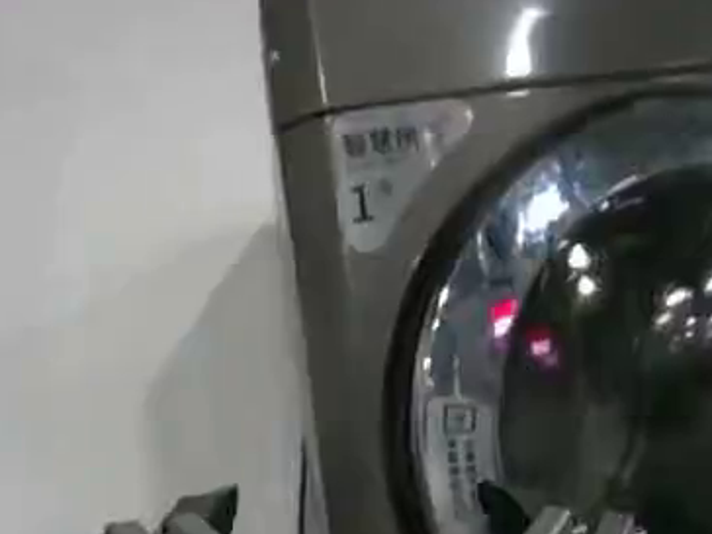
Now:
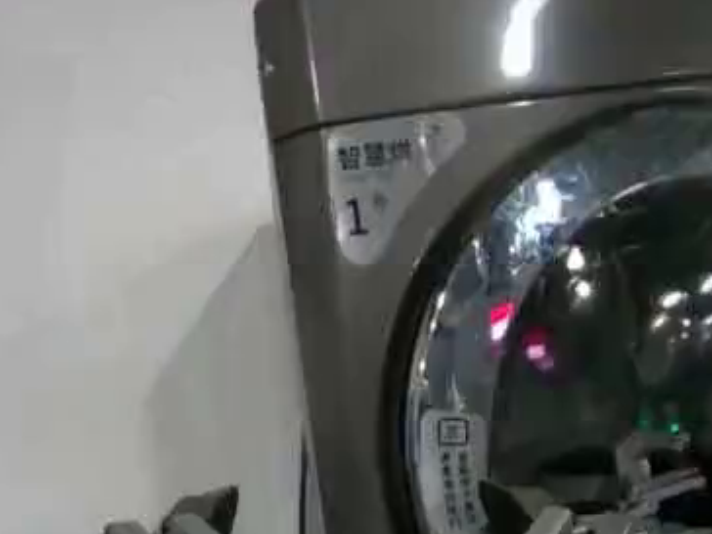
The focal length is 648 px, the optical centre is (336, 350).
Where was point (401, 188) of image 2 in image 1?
[406, 176]
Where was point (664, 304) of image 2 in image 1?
[668, 301]
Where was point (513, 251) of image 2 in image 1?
[516, 243]
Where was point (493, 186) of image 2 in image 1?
[497, 176]
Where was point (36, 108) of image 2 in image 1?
[37, 108]
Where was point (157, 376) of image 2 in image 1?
[156, 377]
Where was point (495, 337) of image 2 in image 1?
[498, 333]
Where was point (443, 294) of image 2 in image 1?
[445, 289]
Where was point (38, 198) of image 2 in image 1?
[38, 198]
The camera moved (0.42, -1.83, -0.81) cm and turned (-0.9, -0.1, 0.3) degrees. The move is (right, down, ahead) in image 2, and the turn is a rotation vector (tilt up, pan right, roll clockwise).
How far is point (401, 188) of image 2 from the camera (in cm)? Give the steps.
Match in image 1: (406, 176)
Lens distortion: small
Corrected for the turn = (406, 176) rotated by (0.9, 0.1, -0.3) degrees = (407, 165)
Shift in y = 165 - 188 = -23 px
Pixels from centre = 165 - 350 = -185 px
Depth = (focal length * move down - pixels from centre * move ahead) / shift = (648 * (-1.83) - (-185) * (-0.81)) / (-23) = (-1185.84 - 149.85) / (-23) = -1335.69 / (-23) = 58.1 cm
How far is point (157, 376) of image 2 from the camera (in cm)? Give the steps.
Match in image 1: (156, 377)
Lens distortion: small
Corrected for the turn = (156, 377) rotated by (0.9, 0.1, -0.3) degrees = (157, 368)
Shift in y = 368 - 376 = -8 px, too small to triangulate
Depth ~ 133.9 cm
